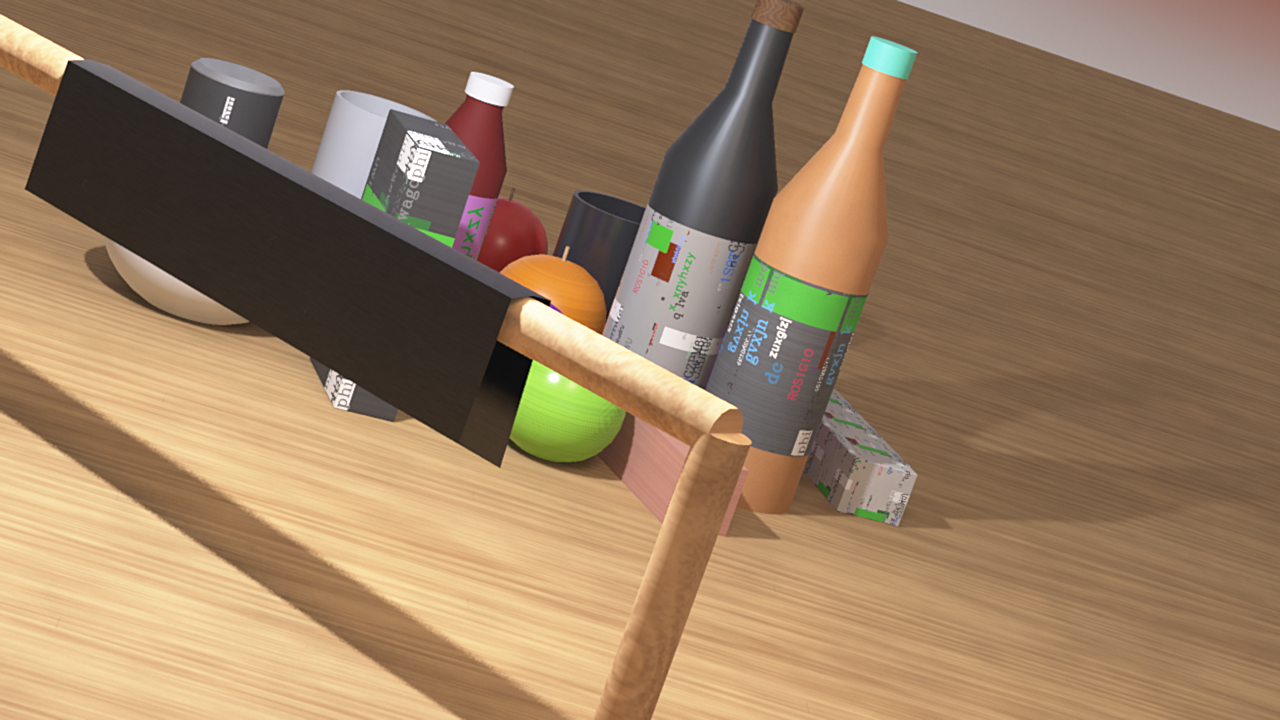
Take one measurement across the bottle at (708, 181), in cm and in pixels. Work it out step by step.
Actual size ≈ 7.4 cm
Edge pixels: (661, 164), (771, 204)
Size in pixels = √((771 − 661)² + (204 − 164)²) = 117 px
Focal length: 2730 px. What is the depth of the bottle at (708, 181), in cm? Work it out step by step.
Distance from the camera = focal length × actual size / size in pixels = 2730 × 7.4 / 117 = 172.7 cm
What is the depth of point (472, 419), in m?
1.249
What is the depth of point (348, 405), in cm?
162.5
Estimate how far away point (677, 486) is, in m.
1.146
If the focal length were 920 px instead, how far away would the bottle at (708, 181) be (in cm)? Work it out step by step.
Distance from the camera = focal length × actual size / size in pixels = 920 × 7.4 / 117 = 58.2 cm
